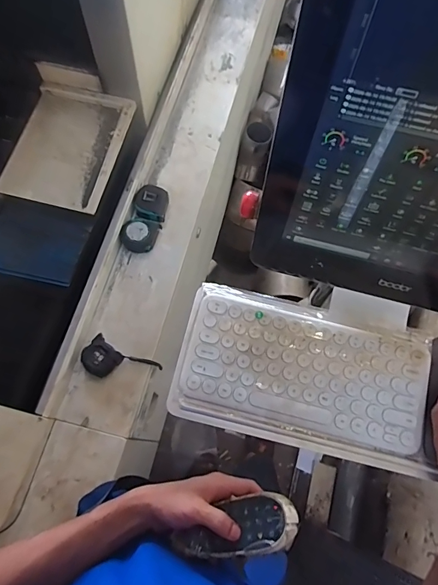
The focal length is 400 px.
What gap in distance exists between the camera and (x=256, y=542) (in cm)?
44.3

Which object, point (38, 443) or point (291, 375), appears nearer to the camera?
point (291, 375)

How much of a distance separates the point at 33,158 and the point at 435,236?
0.870 m

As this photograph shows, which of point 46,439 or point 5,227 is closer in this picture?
point 46,439

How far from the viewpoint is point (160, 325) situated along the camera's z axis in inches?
34.04

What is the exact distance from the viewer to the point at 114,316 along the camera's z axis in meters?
0.861

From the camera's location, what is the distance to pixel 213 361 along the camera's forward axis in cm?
48.6

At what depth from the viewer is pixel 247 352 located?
0.489 m

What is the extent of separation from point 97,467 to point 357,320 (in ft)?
1.812

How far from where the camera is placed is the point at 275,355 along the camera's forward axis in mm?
489

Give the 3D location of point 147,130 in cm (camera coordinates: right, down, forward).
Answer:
(-18.4, -41.3, 103.2)

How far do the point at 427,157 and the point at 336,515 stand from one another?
1.400 m

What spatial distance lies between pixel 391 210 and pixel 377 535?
133.7 centimetres

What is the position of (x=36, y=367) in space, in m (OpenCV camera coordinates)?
(-0.371, 0.153, 0.818)

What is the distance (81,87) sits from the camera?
965 millimetres

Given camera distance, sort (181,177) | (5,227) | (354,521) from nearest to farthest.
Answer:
(5,227) < (181,177) < (354,521)

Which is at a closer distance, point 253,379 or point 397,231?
point 397,231

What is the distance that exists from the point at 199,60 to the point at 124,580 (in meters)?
1.189

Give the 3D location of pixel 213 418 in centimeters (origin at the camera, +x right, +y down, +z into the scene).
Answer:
(-0.7, 14.8, 47.4)

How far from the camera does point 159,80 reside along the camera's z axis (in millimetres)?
1046

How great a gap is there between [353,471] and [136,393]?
97.2 cm

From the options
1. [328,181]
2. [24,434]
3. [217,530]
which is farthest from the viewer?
[24,434]

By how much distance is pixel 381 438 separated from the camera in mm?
464
